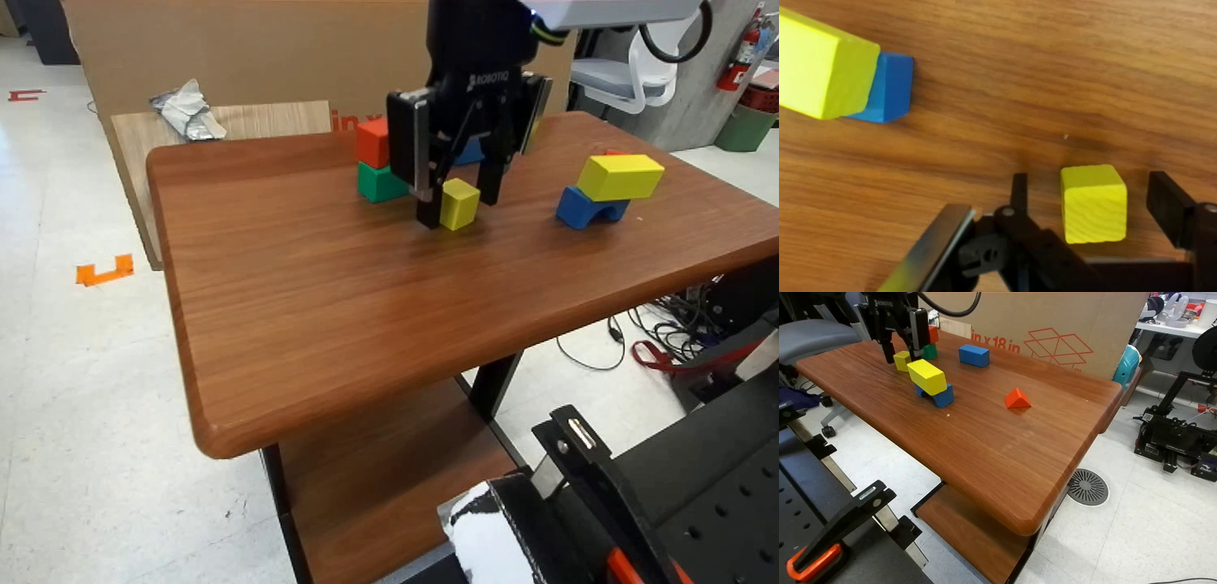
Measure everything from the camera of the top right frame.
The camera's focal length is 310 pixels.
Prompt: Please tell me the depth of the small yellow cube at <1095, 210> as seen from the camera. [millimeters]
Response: 144 mm, roughly.

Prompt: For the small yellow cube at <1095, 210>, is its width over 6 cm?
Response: no

